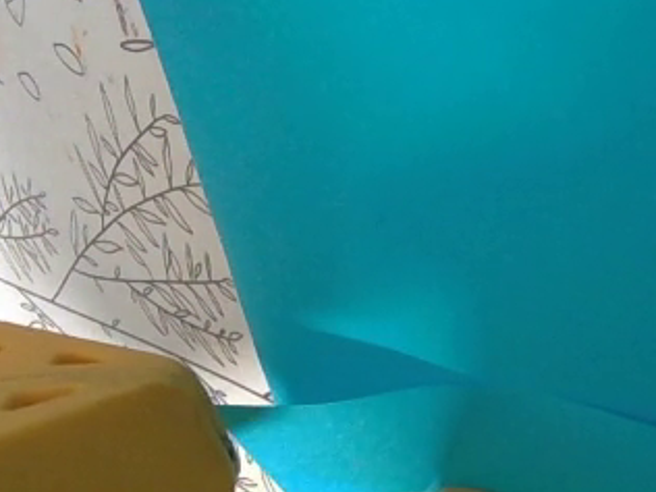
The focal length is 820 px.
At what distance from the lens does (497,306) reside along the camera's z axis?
0.073 metres

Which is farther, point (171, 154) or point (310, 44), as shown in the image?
point (171, 154)

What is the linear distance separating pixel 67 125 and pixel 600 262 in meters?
0.091

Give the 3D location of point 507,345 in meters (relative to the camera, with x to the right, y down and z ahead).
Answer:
(0.016, 0.009, 0.074)

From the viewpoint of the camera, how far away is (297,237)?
3.63 inches

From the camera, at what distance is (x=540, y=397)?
72 mm

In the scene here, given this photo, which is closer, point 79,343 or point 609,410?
point 609,410

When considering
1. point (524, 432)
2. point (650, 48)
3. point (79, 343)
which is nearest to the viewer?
point (650, 48)

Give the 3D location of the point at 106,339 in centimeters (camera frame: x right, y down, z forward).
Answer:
(-3.8, 1.6, 14.7)

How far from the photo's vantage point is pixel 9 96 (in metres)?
0.140

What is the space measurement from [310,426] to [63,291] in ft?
0.235

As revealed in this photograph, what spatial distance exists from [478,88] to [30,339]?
6.3 centimetres

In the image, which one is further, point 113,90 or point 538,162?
point 113,90

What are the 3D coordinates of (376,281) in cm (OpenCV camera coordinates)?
(0.5, 0.4, 8.4)

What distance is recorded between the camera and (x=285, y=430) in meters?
0.103

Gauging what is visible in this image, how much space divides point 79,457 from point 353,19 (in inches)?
1.77

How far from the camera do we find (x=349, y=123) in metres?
0.078

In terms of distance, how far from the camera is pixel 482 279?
7.3 centimetres

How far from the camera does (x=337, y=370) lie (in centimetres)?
9.5

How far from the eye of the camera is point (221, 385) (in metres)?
0.123

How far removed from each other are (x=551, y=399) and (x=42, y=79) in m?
0.093

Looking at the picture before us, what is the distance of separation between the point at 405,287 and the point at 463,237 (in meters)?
0.011

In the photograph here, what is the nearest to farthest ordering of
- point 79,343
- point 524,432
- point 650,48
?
1. point 650,48
2. point 524,432
3. point 79,343
